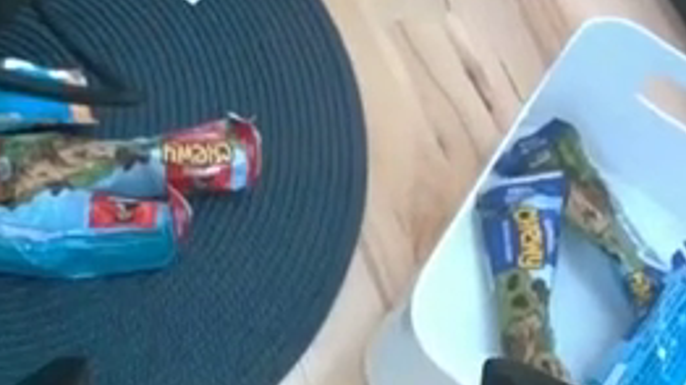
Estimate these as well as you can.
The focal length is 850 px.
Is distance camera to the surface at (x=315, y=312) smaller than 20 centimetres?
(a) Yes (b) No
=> (b) No
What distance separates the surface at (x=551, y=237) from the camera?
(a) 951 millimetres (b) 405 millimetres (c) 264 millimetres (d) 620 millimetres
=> (b) 405 millimetres
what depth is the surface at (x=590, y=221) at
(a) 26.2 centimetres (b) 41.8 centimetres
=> (b) 41.8 centimetres
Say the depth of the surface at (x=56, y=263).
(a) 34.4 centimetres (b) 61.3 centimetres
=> (a) 34.4 centimetres
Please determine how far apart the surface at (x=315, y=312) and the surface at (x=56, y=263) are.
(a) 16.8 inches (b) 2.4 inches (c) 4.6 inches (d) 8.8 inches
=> (c) 4.6 inches
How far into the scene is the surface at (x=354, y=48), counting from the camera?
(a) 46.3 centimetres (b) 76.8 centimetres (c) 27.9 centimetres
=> (a) 46.3 centimetres
